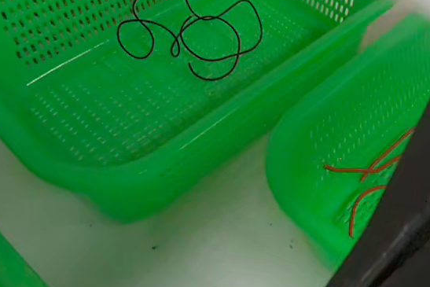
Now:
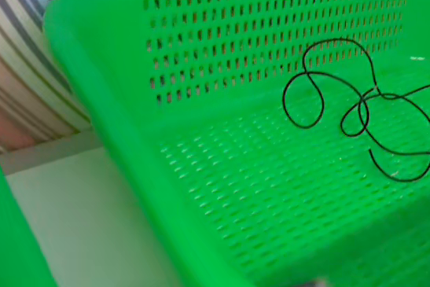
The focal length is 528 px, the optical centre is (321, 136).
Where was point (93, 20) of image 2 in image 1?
out of view
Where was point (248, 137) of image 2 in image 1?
[101, 75]
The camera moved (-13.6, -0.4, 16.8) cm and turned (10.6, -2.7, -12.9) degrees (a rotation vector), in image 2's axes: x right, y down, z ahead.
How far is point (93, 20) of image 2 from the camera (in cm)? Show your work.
In image 1: out of view, so can't triangulate
Estimated depth ~ 28.8 cm
